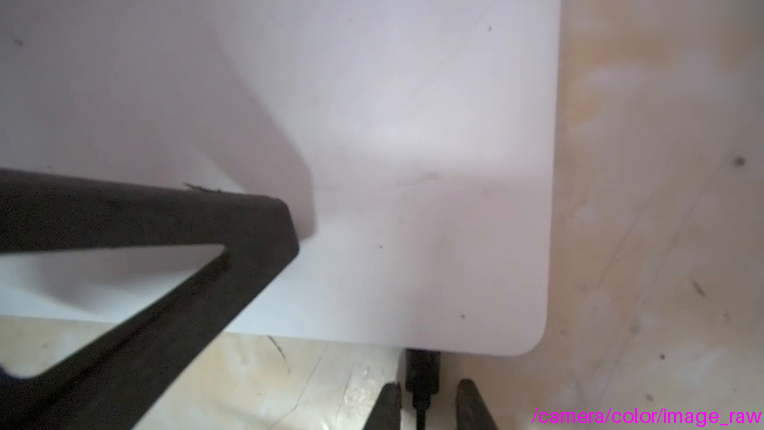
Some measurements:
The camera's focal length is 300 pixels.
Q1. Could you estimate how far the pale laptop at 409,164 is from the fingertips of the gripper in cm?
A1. That's about 7.2 centimetres.

